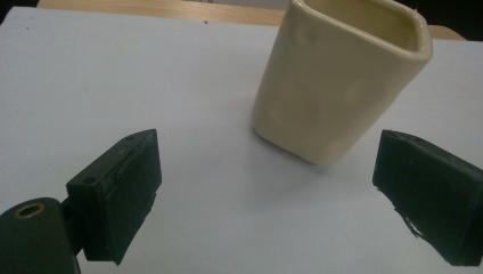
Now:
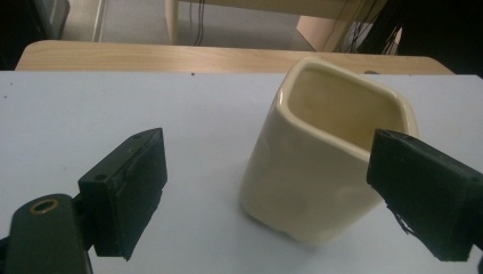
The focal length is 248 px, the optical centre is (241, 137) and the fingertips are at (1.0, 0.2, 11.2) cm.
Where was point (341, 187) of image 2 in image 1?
[353, 85]
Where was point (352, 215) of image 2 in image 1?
[362, 120]
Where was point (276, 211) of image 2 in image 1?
[287, 127]
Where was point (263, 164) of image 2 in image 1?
[277, 71]
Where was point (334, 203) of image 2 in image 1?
[345, 106]
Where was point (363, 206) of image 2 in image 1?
[378, 106]
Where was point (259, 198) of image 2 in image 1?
[271, 113]
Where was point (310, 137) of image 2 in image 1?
[327, 24]
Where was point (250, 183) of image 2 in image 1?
[262, 98]
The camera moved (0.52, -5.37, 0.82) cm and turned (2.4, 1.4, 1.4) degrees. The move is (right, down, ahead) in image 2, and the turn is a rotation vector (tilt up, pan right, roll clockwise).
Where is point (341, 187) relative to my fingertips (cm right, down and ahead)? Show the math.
Match in image 1: (353, 85)
Lens distortion: small
Without the rotation = (353, 85) rotated by (-2.4, -1.4, -1.4) degrees = (344, 94)
Shift in y = 94 - 187 = -93 px
Pixels from centre = 94 - 137 = -43 px
Depth = (focal length * move down - pixels from centre * move ahead) / shift = (248 * (-5.37) - (-43) * 0.82) / (-93) = (-1331.76 - (-35.26)) / (-93) = -1296.5 / (-93) = 13.9 cm
Right of the camera = (x - centre x) * depth / focal length = (341 - 241) * 13.9 / 248 = 5.6 cm
Down from the camera = (y - centre y) * depth / focal length = (187 - 137) * 13.9 / 248 = 2.8 cm
From the fingertips = (right, down, depth) - fingertips = (5.6, 2.8, 13.9) - (1.0, 0.2, 11.2) = (4.6, 2.6, 2.7) cm
Between the fingers? no
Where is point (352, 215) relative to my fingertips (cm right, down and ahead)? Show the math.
Match in image 1: (362, 120)
Lens distortion: small
Without the rotation = (362, 120) rotated by (-2.4, -1.4, -1.4) degrees = (354, 128)
Shift in y = 128 - 215 = -87 px
Pixels from centre = 128 - 137 = -9 px
Depth = (focal length * move down - pixels from centre * move ahead) / shift = (248 * (-5.37) - (-9) * 0.82) / (-87) = (-1331.76 - (-7.38)) / (-87) = -1324.38 / (-87) = 15.2 cm
Right of the camera = (x - centre x) * depth / focal length = (352 - 241) * 15.2 / 248 = 6.8 cm
Down from the camera = (y - centre y) * depth / focal length = (215 - 137) * 15.2 / 248 = 4.8 cm
From the fingertips = (right, down, depth) - fingertips = (6.8, 4.8, 15.2) - (1.0, 0.2, 11.2) = (5.8, 4.6, 4.0) cm
Between the fingers? no
